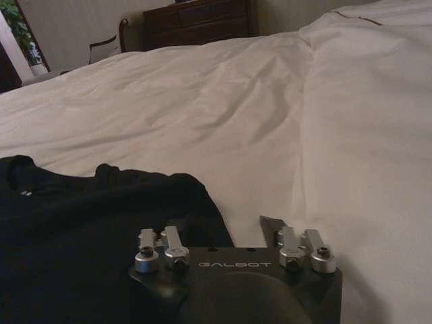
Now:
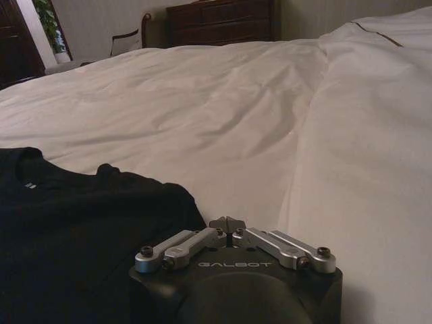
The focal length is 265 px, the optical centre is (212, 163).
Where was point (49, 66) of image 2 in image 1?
[26, 78]
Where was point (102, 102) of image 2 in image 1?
[90, 106]
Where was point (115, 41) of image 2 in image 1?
[93, 49]
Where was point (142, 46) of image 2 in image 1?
[121, 51]
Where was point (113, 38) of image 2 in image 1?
[91, 46]
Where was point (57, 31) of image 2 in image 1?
[31, 43]
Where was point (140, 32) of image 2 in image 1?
[118, 38]
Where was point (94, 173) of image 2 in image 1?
[93, 174]
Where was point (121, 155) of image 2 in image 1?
[118, 155]
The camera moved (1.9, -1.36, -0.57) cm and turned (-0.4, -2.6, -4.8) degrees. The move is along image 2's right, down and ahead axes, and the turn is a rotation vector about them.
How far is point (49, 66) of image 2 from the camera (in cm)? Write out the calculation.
Match in image 1: (26, 78)
Lens distortion: small
Corrected for the turn = (26, 78) rotated by (0.4, 2.6, 4.8) degrees = (50, 64)
Shift in y = 64 - 66 = -2 px, too small to triangulate
Estimated depth ≈ 465.4 cm
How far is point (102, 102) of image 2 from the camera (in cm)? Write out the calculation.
Match in image 1: (90, 106)
Lens distortion: small
Corrected for the turn = (90, 106) rotated by (0.4, 2.6, 4.8) degrees = (109, 96)
Shift in x = 109 - 102 = 7 px, too small to triangulate
Estimated depth ≈ 64.4 cm
